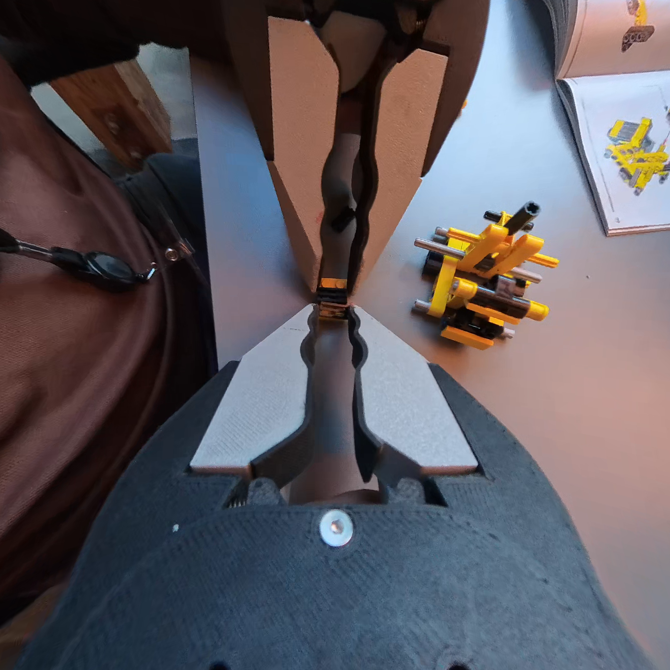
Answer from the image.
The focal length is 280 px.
<question>Is the open instruction booklet near (631, 152) nearer the camera than the yellow plate near (332, 282), or is it the reverse?</question>
<answer>It looks like the yellow plate is nearer.</answer>
<question>Give me the depth of the spot at (411, 435). Use inches. No need to be exact.</question>
<answer>3in.</answer>
<question>For this image, is the camera closer to the spot at (106, 116) or not, when compared with the spot at (576, 132)?</question>
<answer>no</answer>
<question>Is the spot at (500, 348) more remote from the camera than the spot at (310, 68)?</question>
<answer>yes</answer>
<question>what depth is the spot at (51, 268) at
Use inches. No need to be exact.</question>
<answer>7in or so.</answer>
<question>What's the distance from my viewpoint to the spot at (18, 645) (inches)? No need to be exact.</question>
<answer>The spot at (18, 645) sits about 28in away.</answer>
